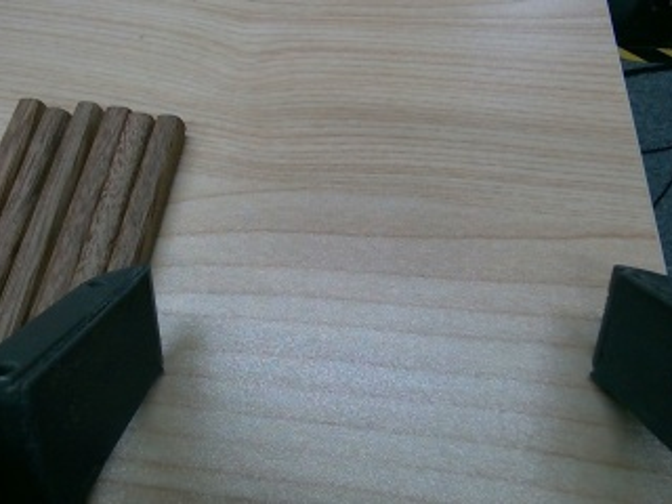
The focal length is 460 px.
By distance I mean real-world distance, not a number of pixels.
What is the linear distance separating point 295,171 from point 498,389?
7.1cm

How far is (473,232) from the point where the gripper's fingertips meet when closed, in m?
0.027

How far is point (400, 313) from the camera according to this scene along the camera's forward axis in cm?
10.2

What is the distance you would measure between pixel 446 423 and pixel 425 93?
0.295ft

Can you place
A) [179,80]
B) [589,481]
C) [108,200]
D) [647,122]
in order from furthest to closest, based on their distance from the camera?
[647,122]
[179,80]
[108,200]
[589,481]

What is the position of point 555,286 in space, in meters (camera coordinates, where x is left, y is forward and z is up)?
(-0.050, 0.104, -0.008)

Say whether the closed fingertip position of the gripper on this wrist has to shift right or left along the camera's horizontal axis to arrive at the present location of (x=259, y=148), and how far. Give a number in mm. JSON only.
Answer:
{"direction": "left", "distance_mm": 29}

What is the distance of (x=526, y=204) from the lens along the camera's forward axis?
0.114 m

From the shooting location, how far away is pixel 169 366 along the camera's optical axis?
96 millimetres

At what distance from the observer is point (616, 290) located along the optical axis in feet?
0.249

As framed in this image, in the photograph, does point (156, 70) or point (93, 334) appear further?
point (156, 70)

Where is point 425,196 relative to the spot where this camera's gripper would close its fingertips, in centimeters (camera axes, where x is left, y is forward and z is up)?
(-1.4, 0.3, 2.1)

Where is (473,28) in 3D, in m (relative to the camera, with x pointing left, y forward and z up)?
(-0.044, 0.144, 0.071)

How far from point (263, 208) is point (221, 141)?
0.083ft

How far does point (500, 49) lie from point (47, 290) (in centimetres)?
14.0

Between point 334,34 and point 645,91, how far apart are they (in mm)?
1075

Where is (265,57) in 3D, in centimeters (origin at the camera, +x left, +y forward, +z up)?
(2.1, 13.9, 5.9)

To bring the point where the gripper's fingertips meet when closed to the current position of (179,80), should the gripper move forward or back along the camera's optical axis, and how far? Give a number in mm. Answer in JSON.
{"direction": "forward", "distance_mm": 22}

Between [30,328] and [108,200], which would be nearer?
[30,328]

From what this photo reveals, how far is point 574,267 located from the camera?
0.349 ft

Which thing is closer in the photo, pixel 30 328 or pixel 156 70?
pixel 30 328

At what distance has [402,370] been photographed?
0.096m

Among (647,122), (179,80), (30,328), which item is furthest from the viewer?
(647,122)

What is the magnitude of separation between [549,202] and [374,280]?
0.049m

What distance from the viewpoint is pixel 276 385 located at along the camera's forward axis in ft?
0.311

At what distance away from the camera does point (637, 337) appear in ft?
0.237

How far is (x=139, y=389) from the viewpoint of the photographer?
0.267ft
